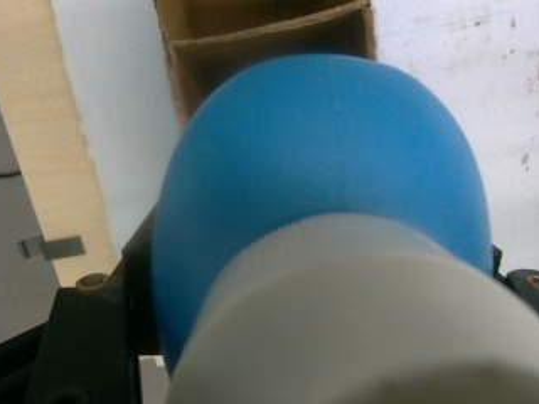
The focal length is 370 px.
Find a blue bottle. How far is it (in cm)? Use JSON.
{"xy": [322, 152], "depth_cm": 8.2}
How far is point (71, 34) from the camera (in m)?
0.327
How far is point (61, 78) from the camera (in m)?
0.344
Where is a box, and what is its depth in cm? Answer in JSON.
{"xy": [263, 34], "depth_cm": 17.4}
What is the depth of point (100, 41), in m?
0.328
